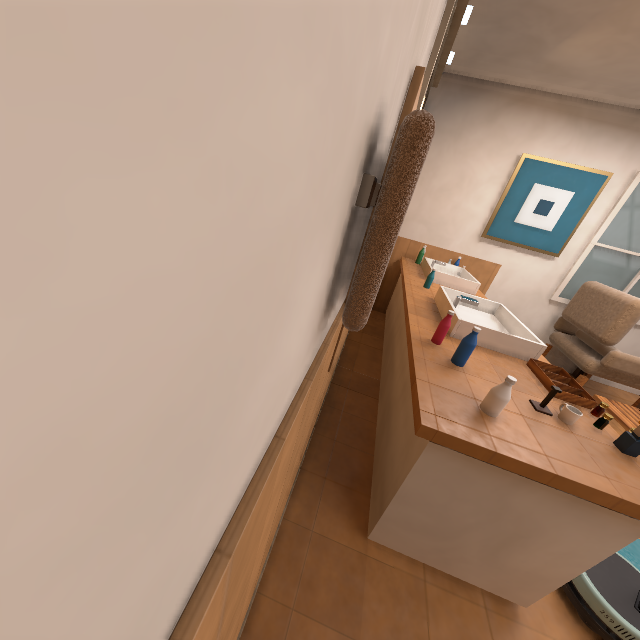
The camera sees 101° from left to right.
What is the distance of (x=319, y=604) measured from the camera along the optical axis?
1148mm

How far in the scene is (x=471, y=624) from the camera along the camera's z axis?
120.5cm

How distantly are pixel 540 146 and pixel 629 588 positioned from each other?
12.654ft

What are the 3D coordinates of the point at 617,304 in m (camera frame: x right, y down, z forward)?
(3.105, -0.162, 2.723)

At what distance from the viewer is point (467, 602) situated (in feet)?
4.172

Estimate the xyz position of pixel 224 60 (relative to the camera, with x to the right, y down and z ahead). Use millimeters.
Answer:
(-29, -80, 80)

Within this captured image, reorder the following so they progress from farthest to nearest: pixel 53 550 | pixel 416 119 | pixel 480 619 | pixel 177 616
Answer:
pixel 480 619
pixel 416 119
pixel 177 616
pixel 53 550

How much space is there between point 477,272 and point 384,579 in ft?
11.868

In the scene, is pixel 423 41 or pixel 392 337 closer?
pixel 423 41

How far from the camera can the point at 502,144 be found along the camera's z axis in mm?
3065

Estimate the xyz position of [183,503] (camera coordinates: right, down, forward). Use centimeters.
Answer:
(-8.3, 11.1, 15.8)

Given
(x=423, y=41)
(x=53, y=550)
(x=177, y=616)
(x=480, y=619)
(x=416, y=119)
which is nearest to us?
(x=53, y=550)

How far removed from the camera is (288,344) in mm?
296

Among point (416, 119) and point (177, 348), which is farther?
point (416, 119)

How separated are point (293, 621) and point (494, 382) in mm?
1377

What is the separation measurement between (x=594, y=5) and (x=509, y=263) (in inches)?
93.13

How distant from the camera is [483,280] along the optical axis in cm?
369.0

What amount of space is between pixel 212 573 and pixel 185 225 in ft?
1.077

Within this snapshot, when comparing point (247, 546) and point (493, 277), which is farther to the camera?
point (493, 277)

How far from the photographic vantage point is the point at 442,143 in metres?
3.202

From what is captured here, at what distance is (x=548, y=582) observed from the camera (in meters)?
1.155

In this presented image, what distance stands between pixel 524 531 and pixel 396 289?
9.950ft

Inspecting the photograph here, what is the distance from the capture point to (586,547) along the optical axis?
3.360ft
